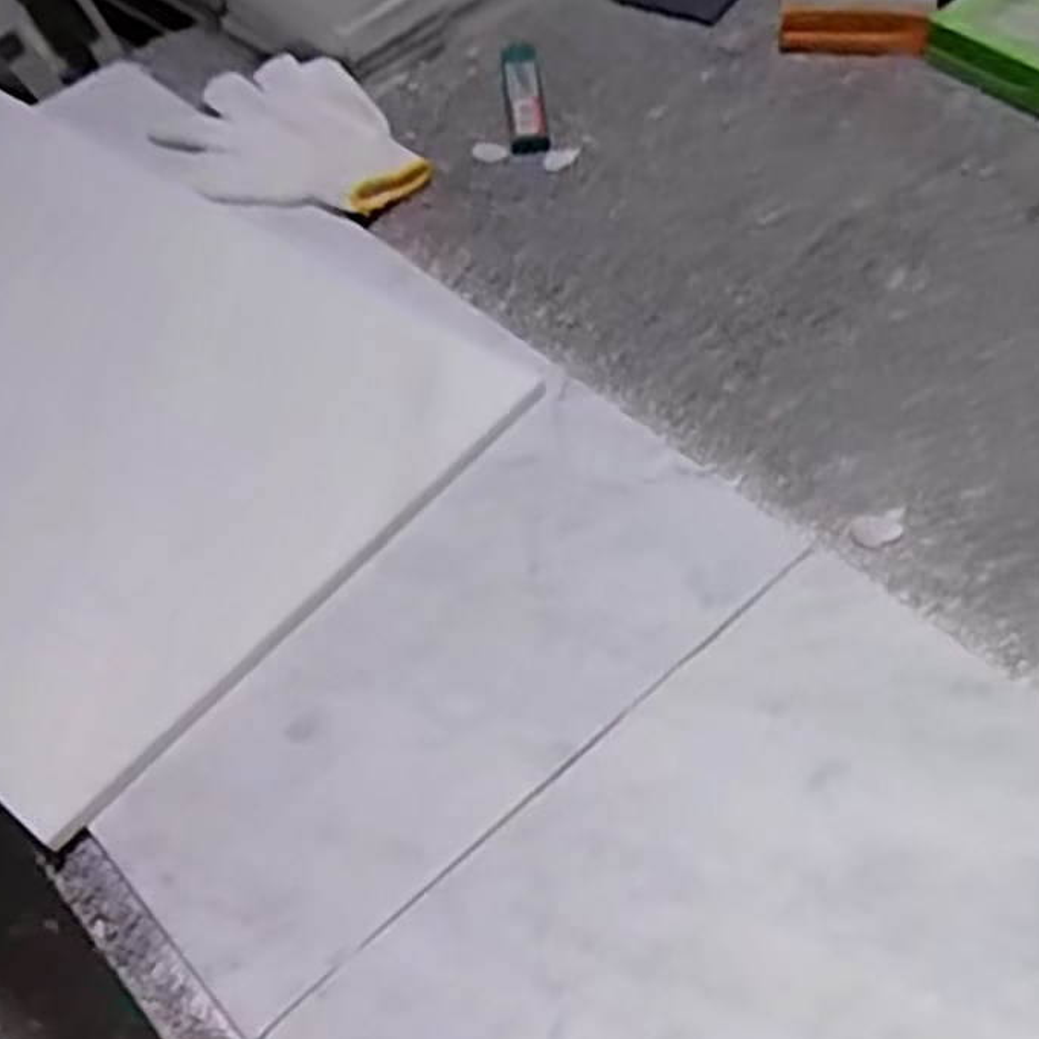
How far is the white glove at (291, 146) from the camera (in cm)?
70.5
